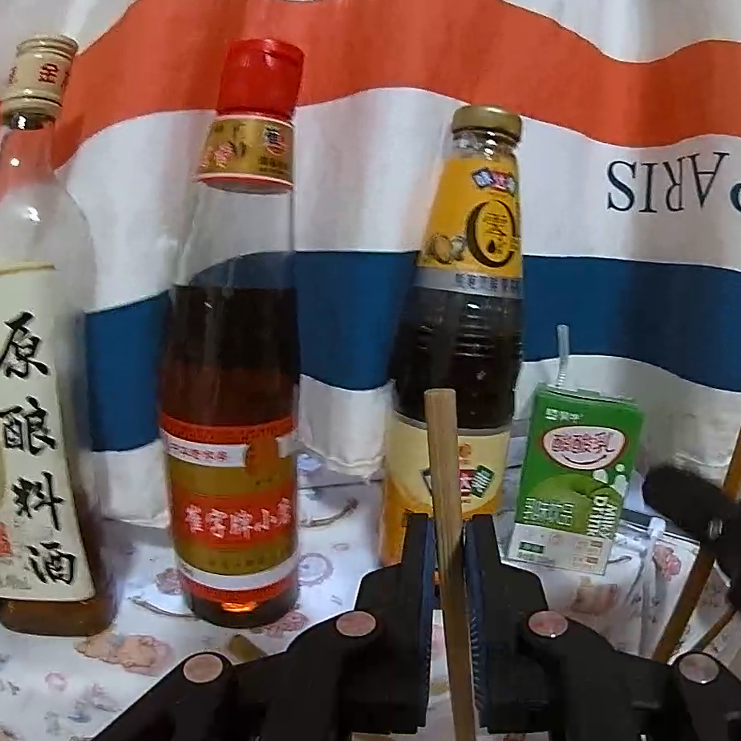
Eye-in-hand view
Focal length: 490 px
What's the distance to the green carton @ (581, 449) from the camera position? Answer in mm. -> I'd say 271mm.
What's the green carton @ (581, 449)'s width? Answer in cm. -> 6.3cm or so.
